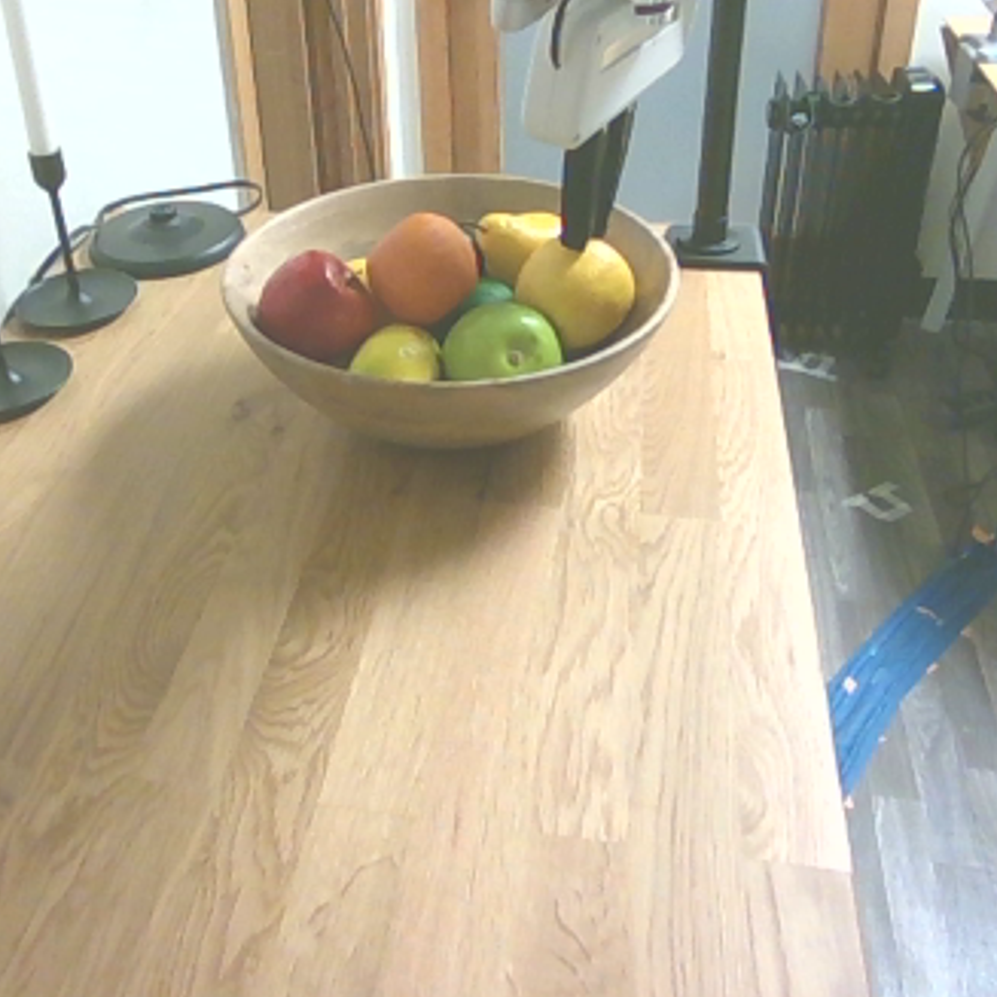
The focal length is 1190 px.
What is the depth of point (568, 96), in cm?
66.3
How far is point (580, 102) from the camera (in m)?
0.66
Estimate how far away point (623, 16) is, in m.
0.68
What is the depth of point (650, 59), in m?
0.75
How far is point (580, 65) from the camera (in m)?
0.66
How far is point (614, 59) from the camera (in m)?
0.70
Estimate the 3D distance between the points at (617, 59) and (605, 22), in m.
0.04
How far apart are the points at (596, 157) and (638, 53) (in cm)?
6.7
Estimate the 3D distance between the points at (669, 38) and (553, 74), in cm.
15.2
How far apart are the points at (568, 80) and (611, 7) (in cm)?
4.9
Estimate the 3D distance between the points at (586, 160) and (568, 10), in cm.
12.5
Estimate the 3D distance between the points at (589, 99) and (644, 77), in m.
0.10
